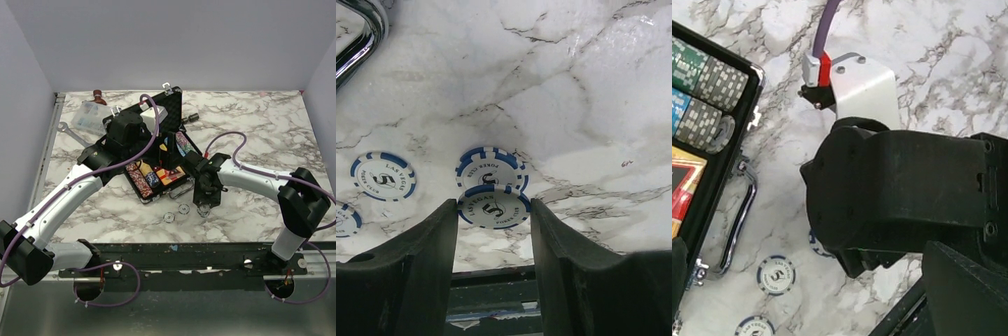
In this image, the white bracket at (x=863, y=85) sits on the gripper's right.
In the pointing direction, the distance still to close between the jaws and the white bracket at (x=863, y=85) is 6.0 inches.
